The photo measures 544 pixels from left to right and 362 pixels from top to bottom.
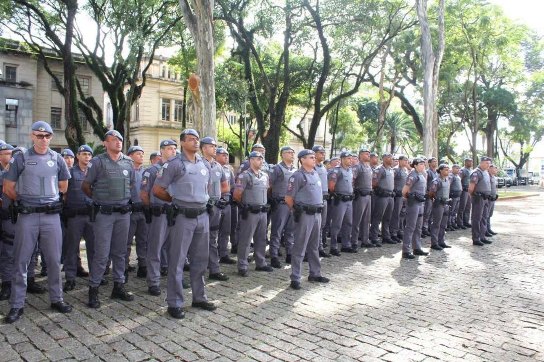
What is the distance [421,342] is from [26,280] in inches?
168

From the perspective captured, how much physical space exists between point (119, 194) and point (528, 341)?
4.87 metres

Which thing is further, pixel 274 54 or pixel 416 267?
pixel 274 54

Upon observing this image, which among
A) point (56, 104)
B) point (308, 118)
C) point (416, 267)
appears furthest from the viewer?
point (308, 118)

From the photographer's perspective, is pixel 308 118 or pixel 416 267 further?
pixel 308 118

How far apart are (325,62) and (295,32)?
1716mm

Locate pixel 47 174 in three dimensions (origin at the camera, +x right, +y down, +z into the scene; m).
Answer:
(-2.60, -0.08, 4.98)

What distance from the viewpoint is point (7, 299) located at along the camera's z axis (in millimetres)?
5469

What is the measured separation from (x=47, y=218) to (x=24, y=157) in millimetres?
738

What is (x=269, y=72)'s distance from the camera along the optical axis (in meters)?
24.4

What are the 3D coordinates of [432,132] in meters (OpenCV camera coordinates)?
(6.35, -1.92, 17.00)

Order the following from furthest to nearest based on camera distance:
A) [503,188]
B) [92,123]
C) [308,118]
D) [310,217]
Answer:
[308,118] → [503,188] → [92,123] → [310,217]

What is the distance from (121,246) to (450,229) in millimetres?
9899

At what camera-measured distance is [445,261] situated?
8.05m

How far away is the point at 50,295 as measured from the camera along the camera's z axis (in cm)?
498

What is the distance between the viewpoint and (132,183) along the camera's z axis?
5.71 meters

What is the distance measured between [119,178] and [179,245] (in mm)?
1299

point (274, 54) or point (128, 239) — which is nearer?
point (128, 239)

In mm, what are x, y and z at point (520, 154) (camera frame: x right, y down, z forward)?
(30791, -3256, 53094)

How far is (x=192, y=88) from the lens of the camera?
10.6 m

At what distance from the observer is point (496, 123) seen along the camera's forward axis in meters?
35.9

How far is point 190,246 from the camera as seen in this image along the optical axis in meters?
5.16

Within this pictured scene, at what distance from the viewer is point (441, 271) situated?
287 inches
